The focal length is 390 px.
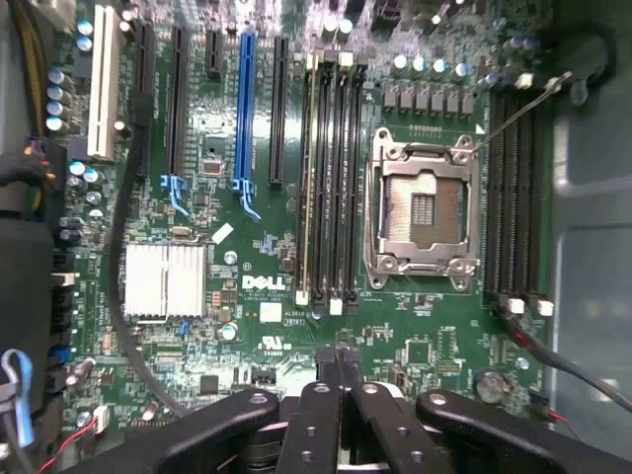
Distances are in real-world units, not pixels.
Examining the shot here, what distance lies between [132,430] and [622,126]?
1.104ft

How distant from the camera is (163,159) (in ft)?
0.77

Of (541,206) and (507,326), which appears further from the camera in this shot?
(541,206)

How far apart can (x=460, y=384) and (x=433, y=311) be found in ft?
0.17

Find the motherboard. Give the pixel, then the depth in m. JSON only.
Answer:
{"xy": [246, 296], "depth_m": 0.241}

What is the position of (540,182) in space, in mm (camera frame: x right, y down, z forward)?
(152, -40, 261)

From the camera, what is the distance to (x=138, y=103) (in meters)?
0.21

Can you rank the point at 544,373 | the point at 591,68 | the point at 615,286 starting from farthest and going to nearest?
the point at 544,373 → the point at 591,68 → the point at 615,286

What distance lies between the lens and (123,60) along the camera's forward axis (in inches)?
9.20

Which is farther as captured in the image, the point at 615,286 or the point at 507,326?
the point at 507,326

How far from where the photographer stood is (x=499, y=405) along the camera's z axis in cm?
25.8

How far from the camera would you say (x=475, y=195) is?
0.26 metres

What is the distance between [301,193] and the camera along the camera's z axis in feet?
0.80

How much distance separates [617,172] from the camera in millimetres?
220

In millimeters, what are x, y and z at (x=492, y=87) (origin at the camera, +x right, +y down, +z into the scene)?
(117, -102, 255)

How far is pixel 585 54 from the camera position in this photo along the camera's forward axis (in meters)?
0.24

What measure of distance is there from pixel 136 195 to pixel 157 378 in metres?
0.11

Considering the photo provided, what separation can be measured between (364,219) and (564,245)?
0.13m
